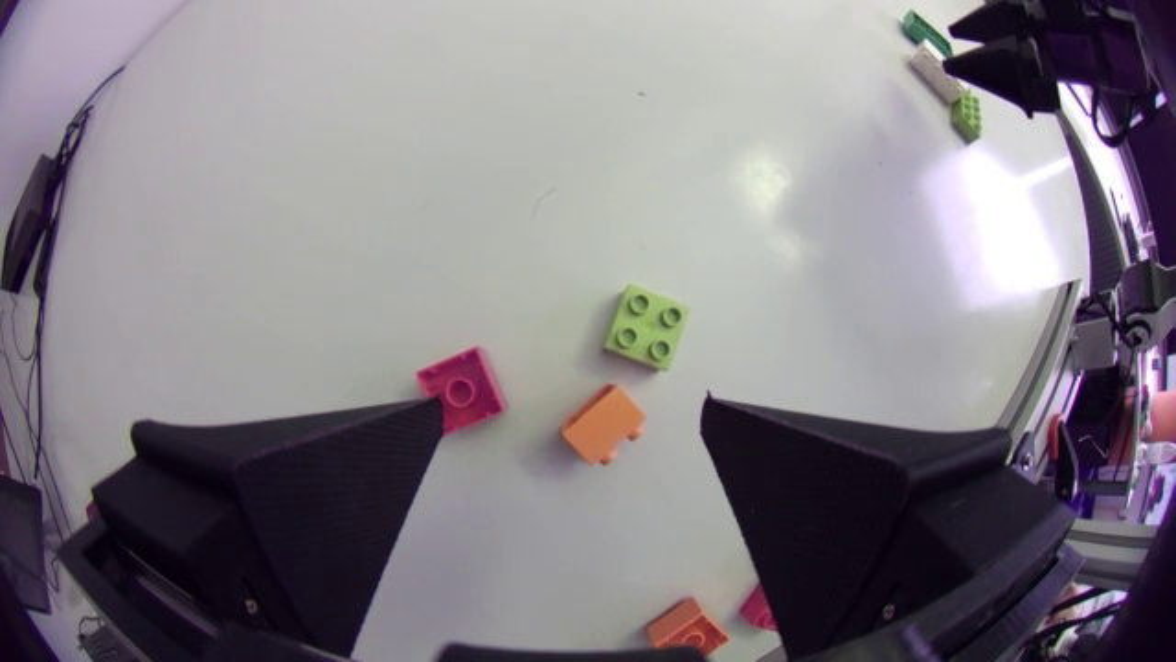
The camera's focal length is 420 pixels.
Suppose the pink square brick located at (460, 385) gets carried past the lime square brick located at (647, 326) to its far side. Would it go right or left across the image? right
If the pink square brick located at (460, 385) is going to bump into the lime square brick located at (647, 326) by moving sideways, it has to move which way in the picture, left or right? right
